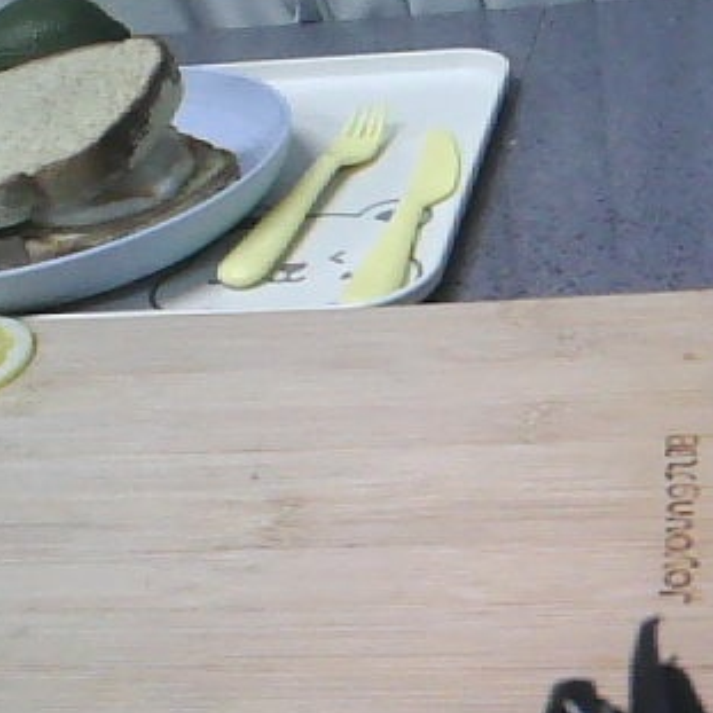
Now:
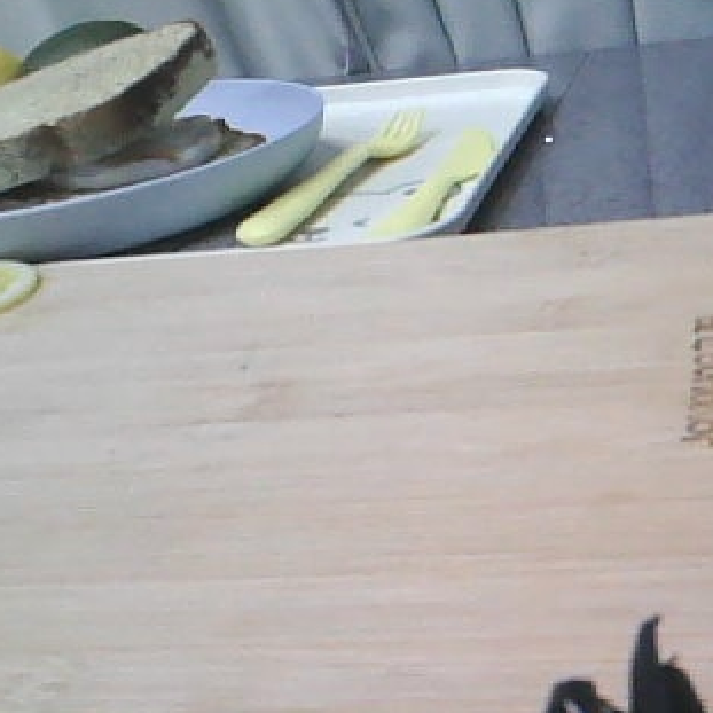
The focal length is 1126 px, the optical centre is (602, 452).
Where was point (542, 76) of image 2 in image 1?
[503, 62]
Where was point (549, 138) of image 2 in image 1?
[513, 141]
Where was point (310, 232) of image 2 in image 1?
[289, 269]
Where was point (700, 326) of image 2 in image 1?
[671, 448]
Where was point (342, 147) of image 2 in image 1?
[310, 152]
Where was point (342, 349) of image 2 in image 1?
[345, 458]
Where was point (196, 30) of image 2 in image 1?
[161, 53]
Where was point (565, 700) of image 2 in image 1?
on the gripper
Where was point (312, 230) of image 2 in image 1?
[291, 266]
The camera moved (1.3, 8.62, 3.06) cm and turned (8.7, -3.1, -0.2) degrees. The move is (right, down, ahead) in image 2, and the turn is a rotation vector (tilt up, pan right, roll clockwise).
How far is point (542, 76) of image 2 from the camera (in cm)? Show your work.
In image 1: (503, 62)
Lens distortion: small
Without the rotation = (503, 62) rotated by (-8.7, 3.1, 0.2) degrees = (568, 246)
Shift in y = 246 − 76 = 170 px
Pixels from centre = 246 − 452 = -206 px
Depth = (focal length × move down − pixels from centre × move ahead) ÷ shift = (1126 × 8.62 − (-206) × 3.06) ÷ 170 = (9706.12 − (-630.36)) ÷ 170 = 10336.48 ÷ 170 = 60.8 cm
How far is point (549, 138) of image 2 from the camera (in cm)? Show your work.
In image 1: (513, 141)
Lens distortion: small
Without the rotation = (513, 141) rotated by (-8.7, 3.1, 0.2) degrees = (577, 319)
Shift in y = 319 − 138 = 181 px
Pixels from centre = 319 − 452 = -133 px
Depth = (focal length × move down − pixels from centre × move ahead) ÷ shift = (1126 × 8.62 − (-133) × 3.06) ÷ 181 = (9706.12 − (-406.98)) ÷ 181 = 10113.1 ÷ 181 = 55.9 cm
